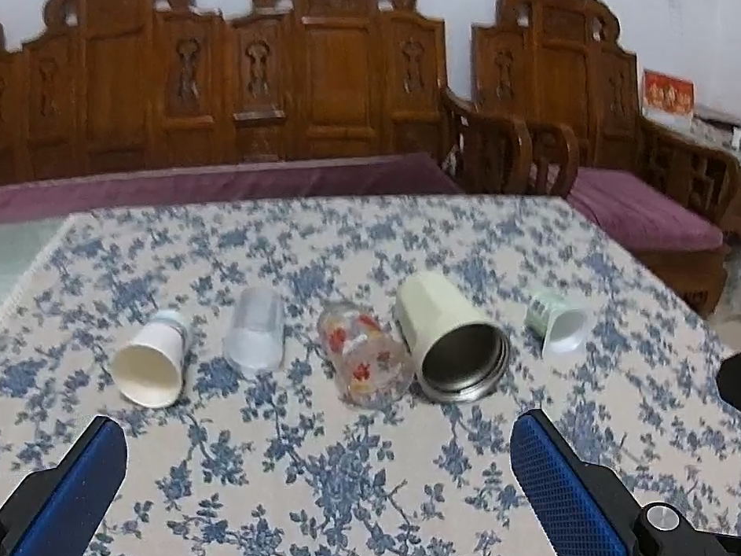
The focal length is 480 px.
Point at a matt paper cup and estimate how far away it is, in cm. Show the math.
Location: (148, 370)
Edge pixels: (134, 337), (182, 385)
Span in the image = √((182 − 134)² + (385 − 337)²) = 68 px
Physical span ≈ 6.1 cm
Depth = focal length × physical span ÷ span in the image = 480 × 6.1 ÷ 68 = 43.1 cm
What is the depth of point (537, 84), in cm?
144.7
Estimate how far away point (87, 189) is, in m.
1.291
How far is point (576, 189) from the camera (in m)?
1.228
